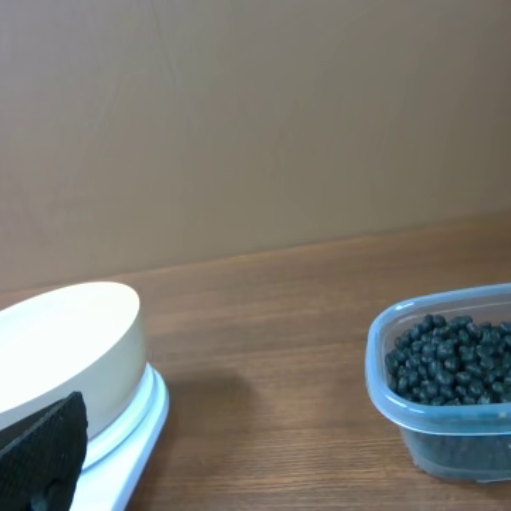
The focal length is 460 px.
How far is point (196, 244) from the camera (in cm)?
66.6
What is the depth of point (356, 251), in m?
0.588
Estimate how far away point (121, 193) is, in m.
0.642
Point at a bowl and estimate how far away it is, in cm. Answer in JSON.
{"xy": [57, 345], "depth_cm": 40.5}
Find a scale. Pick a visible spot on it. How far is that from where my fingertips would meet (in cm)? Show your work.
Where the fingertips would meet: pixel (309, 423), depth ~ 9.5 cm
Scale: pixel (118, 453), depth ~ 32.2 cm
Ahead = object depth - fingertip depth = 32.2 - 9.5 = 22.7 cm
Right of the fingertips ~ -13.5 cm
Down from the fingertips ~ 10.5 cm
Straight-line distance = sqrt(ahead**2 + right**2 + down**2) = sqrt(22.7**2 + (-13.5)**2 + 10.5**2) = 28.4 cm
